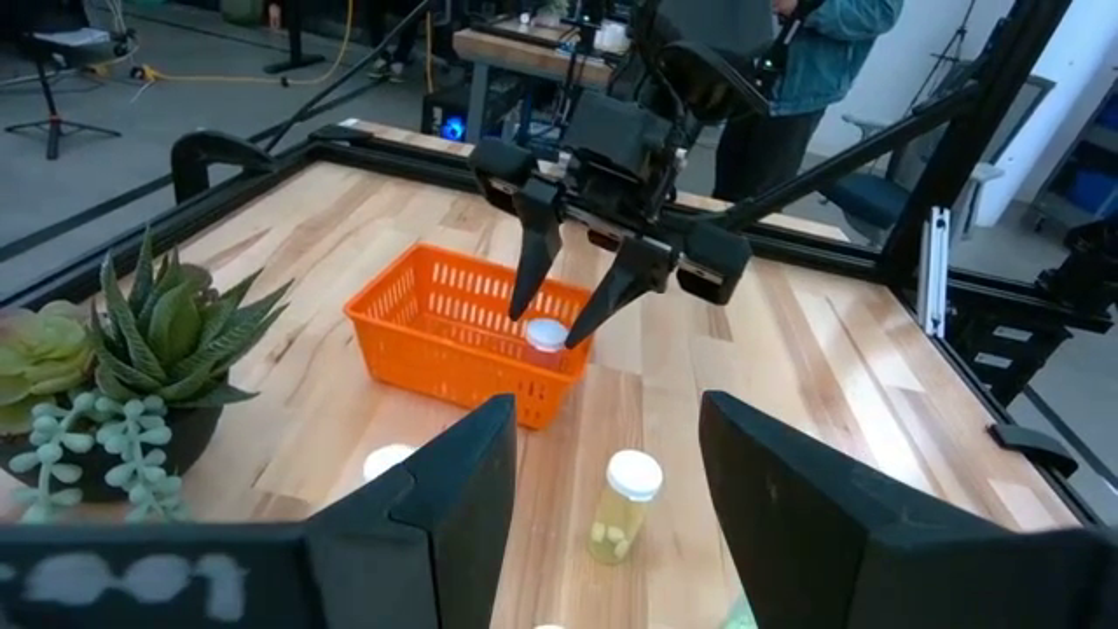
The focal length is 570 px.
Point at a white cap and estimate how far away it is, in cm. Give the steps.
Position in the image: (634, 474)
Opposite edges: (609, 462), (659, 487)
Size in the image = sqrt((659 - 609)**2 + (487 - 462)**2) = 56 px
True size ~ 2.6 cm
Depth = focal length * true size / size in the image = 570 * 2.6 / 56 = 26.5 cm
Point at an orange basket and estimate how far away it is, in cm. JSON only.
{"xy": [448, 350], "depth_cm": 34.1}
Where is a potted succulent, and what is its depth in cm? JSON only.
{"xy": [117, 392], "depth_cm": 23.3}
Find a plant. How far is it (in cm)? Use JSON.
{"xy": [44, 339], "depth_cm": 24.7}
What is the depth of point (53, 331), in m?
0.251
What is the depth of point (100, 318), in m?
0.249
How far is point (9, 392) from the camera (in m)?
0.231
